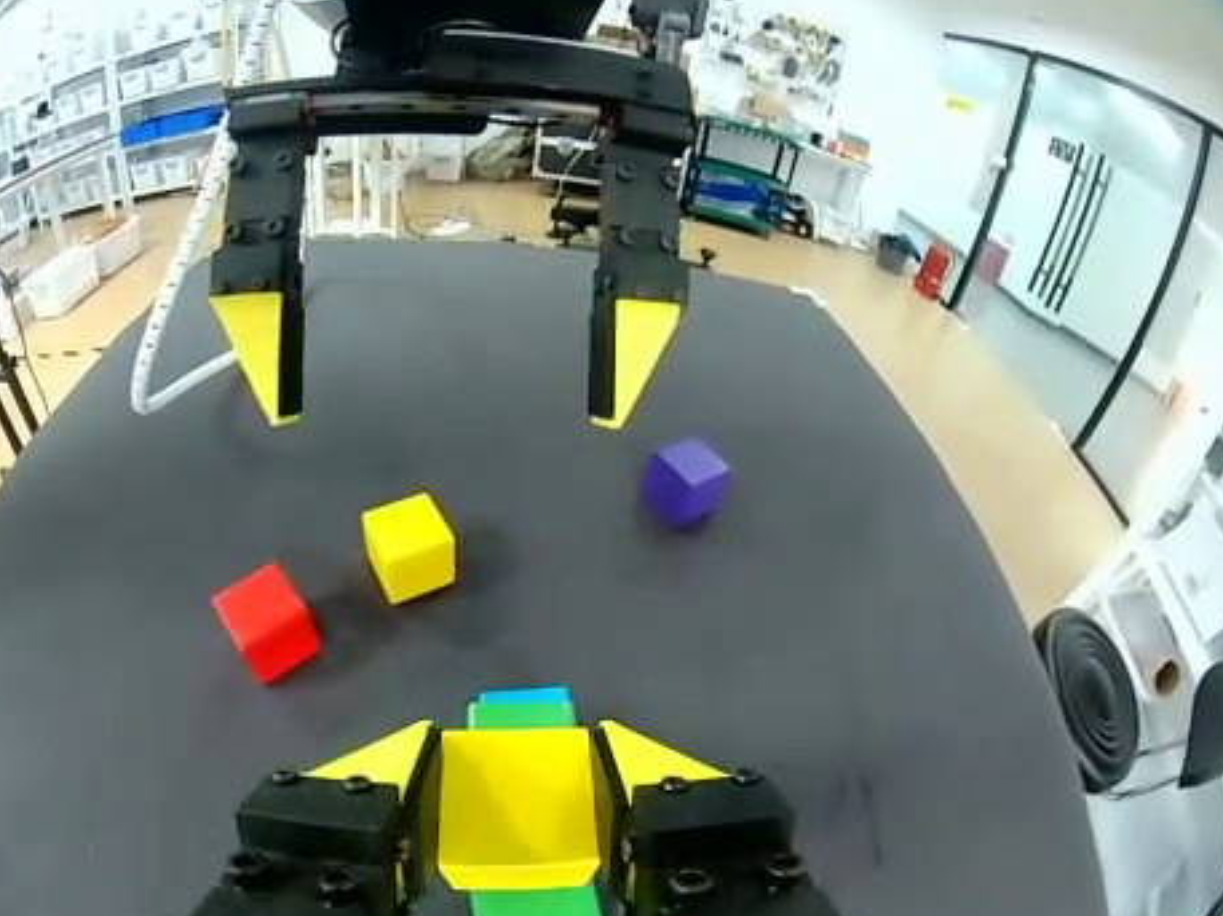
Which of the purple cube at <686, 475> or the yellow cube at <515, 810> would a wiper moving upward from the image's bottom border reach sooner? The yellow cube
Which of the yellow cube at <515, 810> or the purple cube at <686, 475> could the wrist camera touch with a longer straight move? The purple cube
